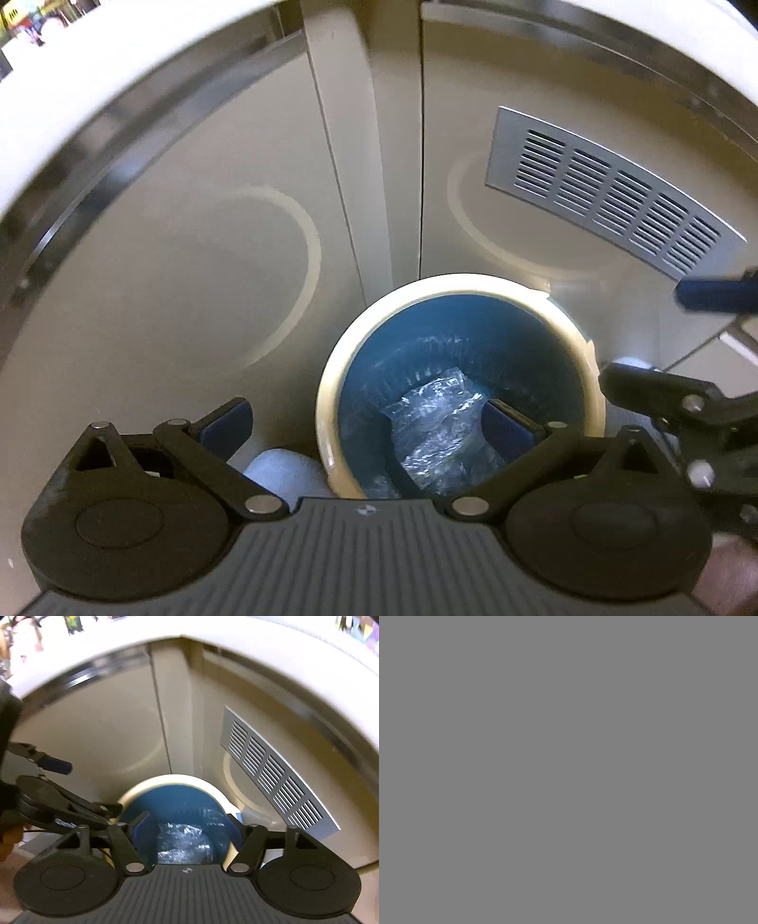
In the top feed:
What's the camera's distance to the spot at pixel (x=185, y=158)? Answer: 13.3 centimeters
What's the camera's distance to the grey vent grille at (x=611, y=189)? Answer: 20.9 centimeters
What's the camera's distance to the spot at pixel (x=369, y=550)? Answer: 4.8 centimeters
